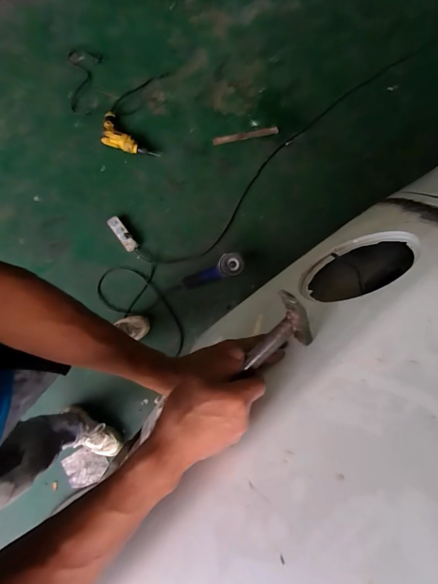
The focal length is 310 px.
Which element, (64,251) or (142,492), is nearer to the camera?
(142,492)

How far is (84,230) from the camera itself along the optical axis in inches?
56.37

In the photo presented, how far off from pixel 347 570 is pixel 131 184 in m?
1.507

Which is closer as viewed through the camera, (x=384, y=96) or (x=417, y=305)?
(x=417, y=305)

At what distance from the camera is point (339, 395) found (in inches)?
12.97

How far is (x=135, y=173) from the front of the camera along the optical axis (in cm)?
147.2

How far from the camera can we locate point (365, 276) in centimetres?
53.5

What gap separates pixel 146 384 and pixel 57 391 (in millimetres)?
1043

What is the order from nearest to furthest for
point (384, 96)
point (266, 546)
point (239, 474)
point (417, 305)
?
point (266, 546)
point (239, 474)
point (417, 305)
point (384, 96)

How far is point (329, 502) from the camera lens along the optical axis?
0.893ft

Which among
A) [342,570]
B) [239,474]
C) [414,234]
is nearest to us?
[342,570]

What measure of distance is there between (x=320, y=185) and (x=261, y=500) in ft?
4.716

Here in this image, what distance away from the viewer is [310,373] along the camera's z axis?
1.185 ft

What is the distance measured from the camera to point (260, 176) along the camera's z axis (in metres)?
1.514

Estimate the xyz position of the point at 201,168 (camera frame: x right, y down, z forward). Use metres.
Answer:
(-0.085, -0.602, 1.520)

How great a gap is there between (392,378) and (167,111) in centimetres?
170.8

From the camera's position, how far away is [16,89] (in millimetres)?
1689

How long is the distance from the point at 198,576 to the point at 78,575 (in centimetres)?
10.9

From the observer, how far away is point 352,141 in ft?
4.843

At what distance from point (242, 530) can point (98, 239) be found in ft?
4.405

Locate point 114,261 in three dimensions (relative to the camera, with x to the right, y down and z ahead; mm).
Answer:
(-464, -137, 1387)

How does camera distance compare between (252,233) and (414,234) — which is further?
(252,233)

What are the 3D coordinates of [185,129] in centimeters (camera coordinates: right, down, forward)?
(-17.3, -84.4, 162.3)
